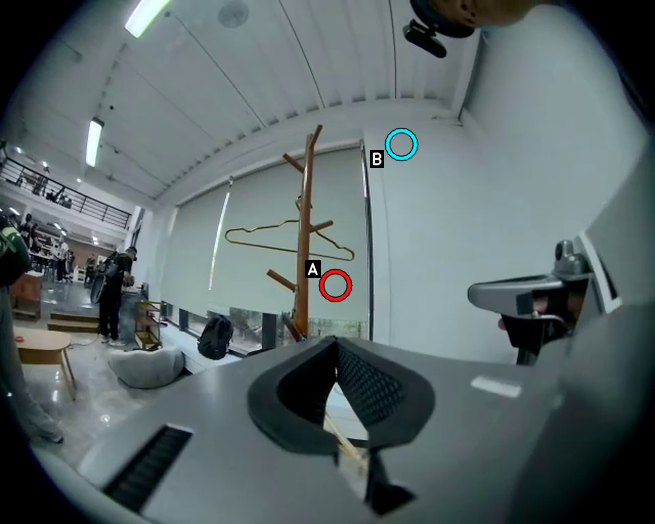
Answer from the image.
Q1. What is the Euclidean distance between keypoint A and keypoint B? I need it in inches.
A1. 50.1 in.

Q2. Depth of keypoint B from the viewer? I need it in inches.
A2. 39.8 in.

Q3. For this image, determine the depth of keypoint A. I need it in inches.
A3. 45.8 in.

